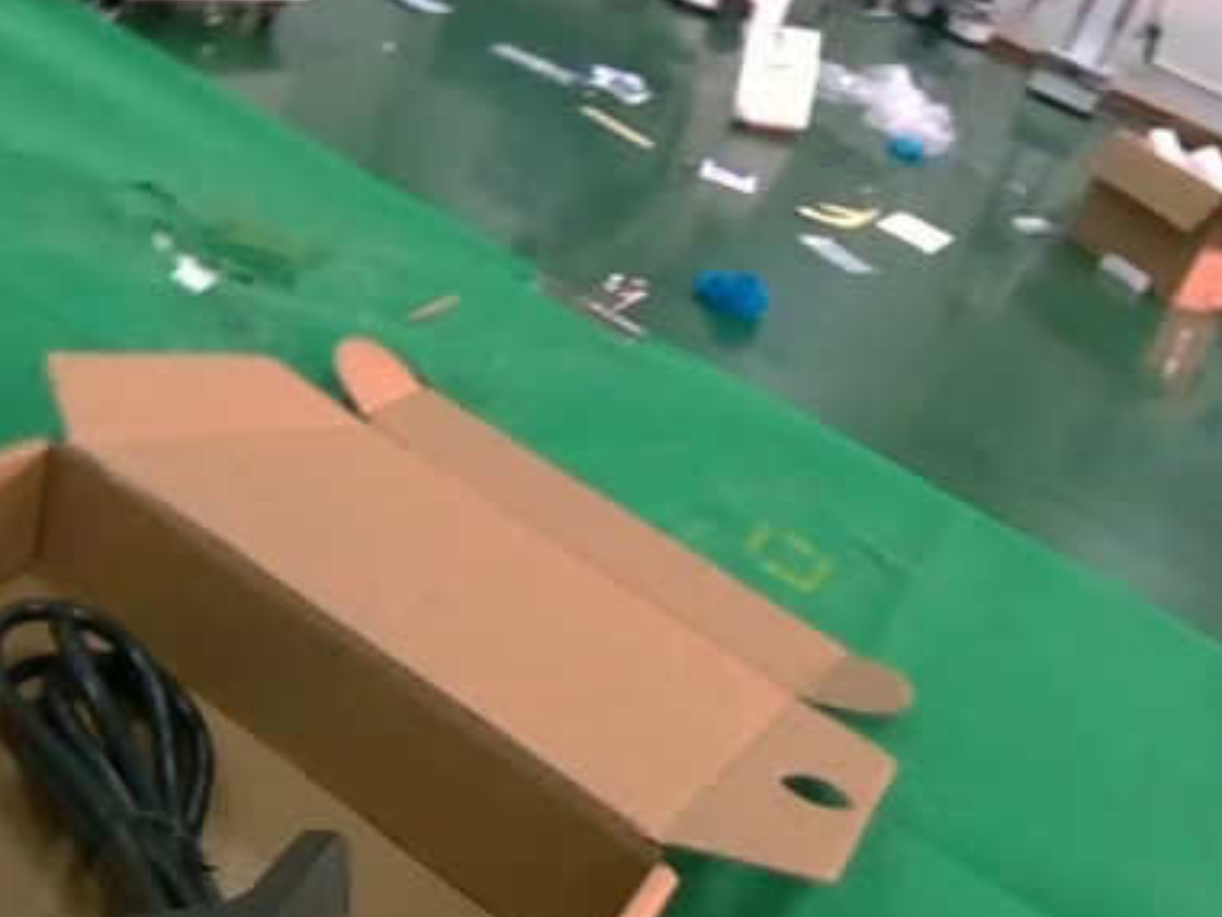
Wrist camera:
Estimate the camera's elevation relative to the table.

The camera is at 0.313 m.

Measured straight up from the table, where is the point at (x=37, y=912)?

It's 0.000 m up.

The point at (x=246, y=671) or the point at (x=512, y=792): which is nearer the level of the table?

The point at (x=246, y=671) is lower.

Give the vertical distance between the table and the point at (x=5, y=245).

Its height is 0.000 m.

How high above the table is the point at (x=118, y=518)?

It's 0.036 m up.

